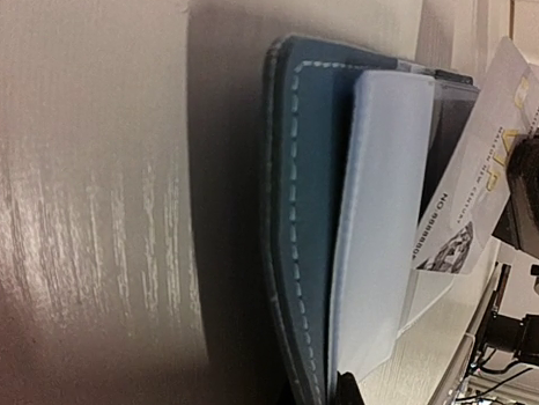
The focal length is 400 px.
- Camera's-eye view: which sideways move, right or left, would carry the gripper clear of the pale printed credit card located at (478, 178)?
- Left.
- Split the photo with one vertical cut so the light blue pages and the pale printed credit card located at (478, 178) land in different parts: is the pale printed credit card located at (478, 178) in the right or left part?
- Right.
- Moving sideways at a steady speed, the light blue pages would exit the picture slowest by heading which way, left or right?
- Left.
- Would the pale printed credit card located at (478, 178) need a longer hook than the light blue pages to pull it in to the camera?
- Yes.
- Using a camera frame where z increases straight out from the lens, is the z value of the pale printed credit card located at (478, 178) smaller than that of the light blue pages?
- No.
